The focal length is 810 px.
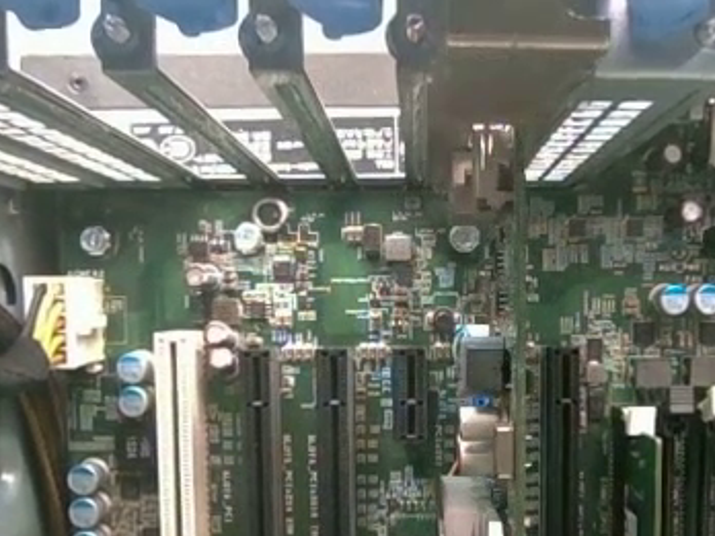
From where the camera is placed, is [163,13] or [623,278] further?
[623,278]

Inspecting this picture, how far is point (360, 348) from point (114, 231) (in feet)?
0.243

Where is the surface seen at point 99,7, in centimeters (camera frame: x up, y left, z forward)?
(3.5, 3.4, 11.8)

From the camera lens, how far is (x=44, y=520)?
226 millimetres

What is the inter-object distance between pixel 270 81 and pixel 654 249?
0.134 m

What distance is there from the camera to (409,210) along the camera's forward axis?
0.224 metres

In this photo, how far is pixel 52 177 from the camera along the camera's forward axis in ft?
0.684

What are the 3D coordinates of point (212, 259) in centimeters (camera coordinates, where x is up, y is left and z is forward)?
(0.2, 3.9, 22.7)

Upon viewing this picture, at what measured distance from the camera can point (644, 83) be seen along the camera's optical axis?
117 millimetres

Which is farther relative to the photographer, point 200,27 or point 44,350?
point 44,350

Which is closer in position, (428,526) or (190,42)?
(190,42)

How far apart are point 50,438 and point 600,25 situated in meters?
0.179

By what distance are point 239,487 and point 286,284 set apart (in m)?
0.058

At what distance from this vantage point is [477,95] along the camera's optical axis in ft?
0.402

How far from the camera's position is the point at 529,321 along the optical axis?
0.220 m

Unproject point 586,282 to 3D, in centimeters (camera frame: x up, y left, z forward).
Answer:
(-0.4, -6.3, 21.9)

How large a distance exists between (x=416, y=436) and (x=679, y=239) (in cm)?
9.0

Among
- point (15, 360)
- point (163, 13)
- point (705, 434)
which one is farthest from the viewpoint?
point (705, 434)

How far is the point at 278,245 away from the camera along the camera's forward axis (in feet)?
0.742

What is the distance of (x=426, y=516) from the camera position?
219 millimetres

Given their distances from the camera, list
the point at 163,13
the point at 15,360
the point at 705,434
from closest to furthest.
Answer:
the point at 163,13 → the point at 15,360 → the point at 705,434

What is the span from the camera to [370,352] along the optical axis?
22.2 cm

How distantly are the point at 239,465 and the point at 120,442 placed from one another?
33mm
